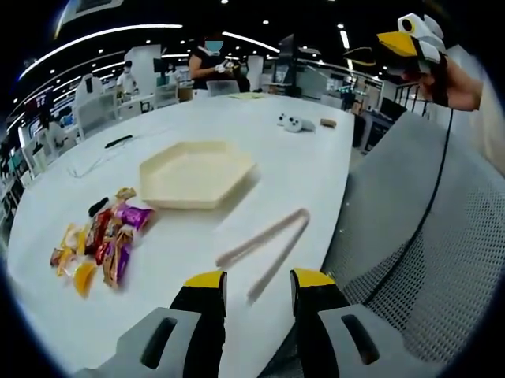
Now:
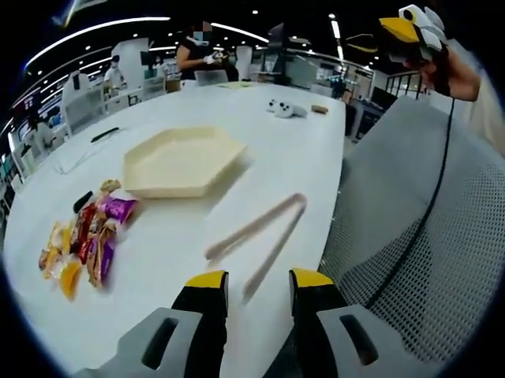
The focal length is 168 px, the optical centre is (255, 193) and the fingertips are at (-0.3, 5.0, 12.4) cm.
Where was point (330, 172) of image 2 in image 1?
[335, 186]
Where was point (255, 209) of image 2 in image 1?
[263, 222]
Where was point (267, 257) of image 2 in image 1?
[272, 266]
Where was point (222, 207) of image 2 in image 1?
[232, 219]
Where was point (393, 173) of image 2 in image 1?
[394, 189]
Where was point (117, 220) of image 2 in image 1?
[133, 226]
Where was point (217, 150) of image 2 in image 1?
[228, 164]
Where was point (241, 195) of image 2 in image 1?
[249, 209]
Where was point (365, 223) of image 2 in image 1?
[366, 236]
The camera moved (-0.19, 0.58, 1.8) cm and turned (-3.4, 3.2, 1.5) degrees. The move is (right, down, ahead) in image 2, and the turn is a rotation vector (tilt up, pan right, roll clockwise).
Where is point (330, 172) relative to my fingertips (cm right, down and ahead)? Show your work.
Match in image 1: (335, 186)
Lens distortion: small
Without the rotation = (335, 186) rotated by (3.4, -3.2, -1.5) degrees = (324, 174)
Shift in x = 324 - 330 = -6 px, too small to triangulate
Depth by eye ~ 28.8 cm
Right of the camera ~ 13.8 cm
Down from the camera ~ -3.9 cm
Offset = (right, down, depth) - fingertips = (13.8, -3.9, 28.8) - (-0.3, 5.0, 12.4) = (14.1, -8.9, 16.4) cm
Would closing now pinch that exact spot? no
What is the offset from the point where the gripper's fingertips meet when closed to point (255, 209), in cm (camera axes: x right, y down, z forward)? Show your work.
Match in image 1: (263, 222)
Lens distortion: small
Without the rotation = (263, 222) rotated by (3.4, -3.2, -1.5) degrees = (254, 212)
Shift in y = 212 - 209 = 3 px, too small to triangulate
Depth by eye ~ 20.6 cm
Right of the camera = (x - centre x) * depth / focal length = (255 - 255) * 20.6 / 168 = 0.0 cm
Down from the camera = (y - centre y) * depth / focal length = (209 - 193) * 20.6 / 168 = 2.0 cm
Offset = (right, down, depth) - fingertips = (0.0, 2.0, 20.6) - (-0.3, 5.0, 12.4) = (0.3, -3.0, 8.2) cm
Would closing now pinch that exact spot? no
